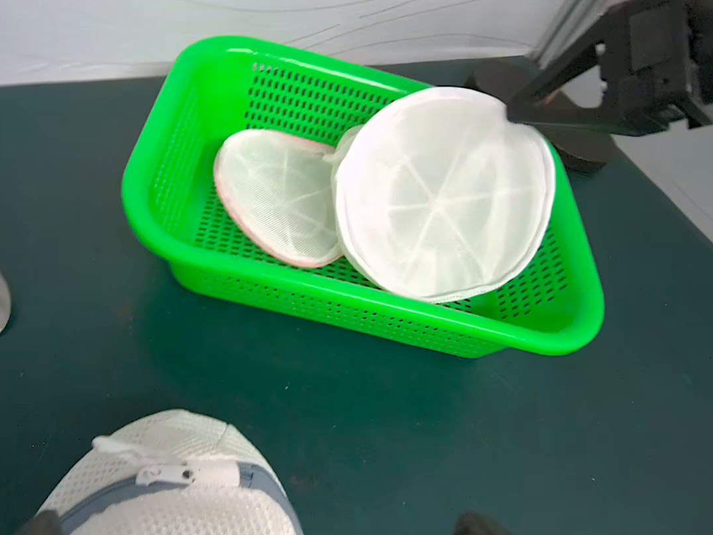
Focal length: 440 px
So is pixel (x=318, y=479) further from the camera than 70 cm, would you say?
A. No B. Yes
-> A. No
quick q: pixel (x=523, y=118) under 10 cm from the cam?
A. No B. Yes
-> A. No
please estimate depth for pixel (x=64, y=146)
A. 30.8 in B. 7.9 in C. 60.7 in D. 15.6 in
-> D. 15.6 in
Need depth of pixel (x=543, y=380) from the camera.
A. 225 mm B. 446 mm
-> B. 446 mm
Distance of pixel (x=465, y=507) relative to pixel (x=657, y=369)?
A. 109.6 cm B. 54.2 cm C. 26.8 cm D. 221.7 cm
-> C. 26.8 cm
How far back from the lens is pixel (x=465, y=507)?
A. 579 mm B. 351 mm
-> B. 351 mm
